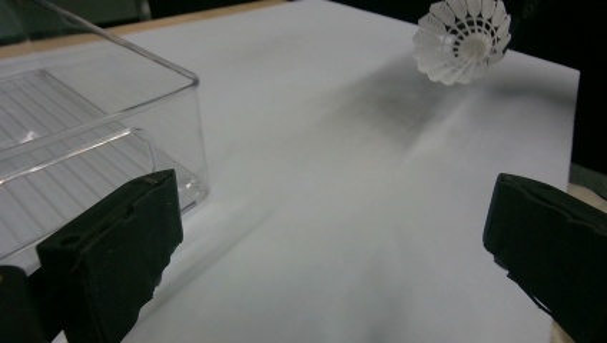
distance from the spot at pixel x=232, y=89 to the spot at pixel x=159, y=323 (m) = 0.236
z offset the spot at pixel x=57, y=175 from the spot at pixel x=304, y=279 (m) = 0.035
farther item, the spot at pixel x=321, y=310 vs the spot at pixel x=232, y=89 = spot at pixel x=232, y=89
